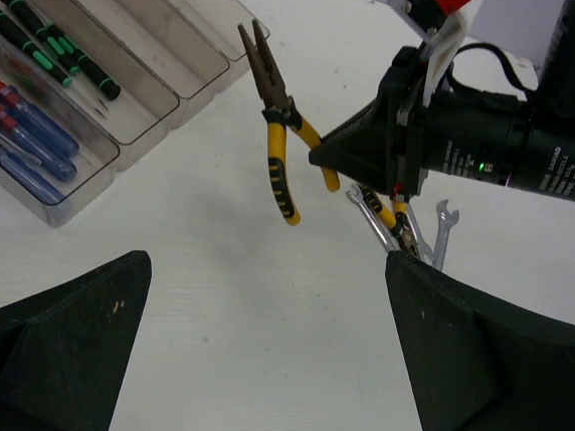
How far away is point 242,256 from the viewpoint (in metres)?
0.41

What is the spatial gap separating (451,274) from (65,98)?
497mm

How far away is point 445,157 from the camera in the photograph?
0.825 feet

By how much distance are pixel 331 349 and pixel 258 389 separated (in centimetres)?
9.1

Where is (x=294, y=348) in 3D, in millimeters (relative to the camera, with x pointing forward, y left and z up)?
(406, -7, -137)

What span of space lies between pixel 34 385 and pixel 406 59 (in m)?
0.25

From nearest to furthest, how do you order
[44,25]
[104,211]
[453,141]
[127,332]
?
[127,332]
[453,141]
[104,211]
[44,25]

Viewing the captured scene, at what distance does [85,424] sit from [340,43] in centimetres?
60.5

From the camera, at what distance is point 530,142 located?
0.23 metres

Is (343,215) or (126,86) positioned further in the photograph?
(343,215)

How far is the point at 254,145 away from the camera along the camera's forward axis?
46.5 centimetres

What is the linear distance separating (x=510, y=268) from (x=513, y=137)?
17.20 inches

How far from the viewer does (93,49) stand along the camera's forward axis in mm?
397

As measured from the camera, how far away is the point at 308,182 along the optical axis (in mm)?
482

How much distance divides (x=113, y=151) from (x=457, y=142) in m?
0.28

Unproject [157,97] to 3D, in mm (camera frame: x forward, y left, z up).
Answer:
(394, 132, 119)

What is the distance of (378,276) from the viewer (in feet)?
1.58

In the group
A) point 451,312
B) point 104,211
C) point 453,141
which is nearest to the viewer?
point 451,312

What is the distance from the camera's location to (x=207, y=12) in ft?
1.60

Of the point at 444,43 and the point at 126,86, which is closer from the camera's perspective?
the point at 444,43

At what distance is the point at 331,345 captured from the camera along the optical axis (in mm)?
426

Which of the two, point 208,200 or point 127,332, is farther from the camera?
point 208,200

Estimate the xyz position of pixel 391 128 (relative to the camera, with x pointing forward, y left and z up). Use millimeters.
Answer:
(254, -67, 56)
